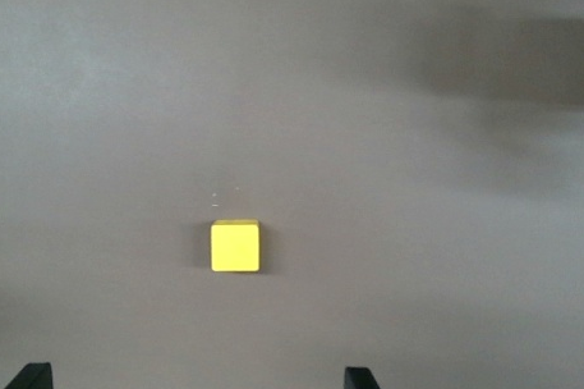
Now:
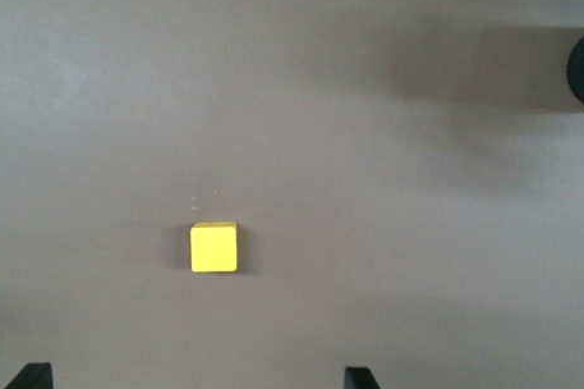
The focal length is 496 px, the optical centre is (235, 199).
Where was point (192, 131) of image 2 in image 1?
[214, 125]
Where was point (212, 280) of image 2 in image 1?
[233, 280]
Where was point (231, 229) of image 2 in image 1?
[254, 227]
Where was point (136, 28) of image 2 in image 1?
[157, 18]
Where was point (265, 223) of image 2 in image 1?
[288, 221]
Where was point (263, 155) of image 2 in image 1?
[288, 151]
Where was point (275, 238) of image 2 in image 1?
[298, 237]
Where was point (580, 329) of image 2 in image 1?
out of view
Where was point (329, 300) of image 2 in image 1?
[353, 302]
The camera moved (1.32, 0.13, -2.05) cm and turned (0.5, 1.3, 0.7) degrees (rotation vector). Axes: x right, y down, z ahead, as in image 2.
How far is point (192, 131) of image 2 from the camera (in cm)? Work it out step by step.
Same point in image 1: (214, 125)
Lens distortion: small
Corrected for the turn = (214, 125) rotated by (-0.5, -1.3, -0.7) degrees = (202, 130)
Shift in x = 202 − 192 = 10 px
Pixels from centre = 202 − 235 = -33 px
Depth = (focal length × move right − pixels from centre × move ahead) ÷ shift = (496 × 1.32 − (-33) × (-2.05)) ÷ 10 = (654.72 − 67.65) ÷ 10 = 587.07 ÷ 10 = 58.7 cm
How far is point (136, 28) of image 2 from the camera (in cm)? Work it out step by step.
Same point in image 1: (157, 18)
Lens distortion: small
Corrected for the turn = (157, 18) rotated by (-0.5, -1.3, -0.7) degrees = (144, 23)
Shift in x = 144 − 136 = 8 px, too small to triangulate
Depth by eye ≈ 57.7 cm
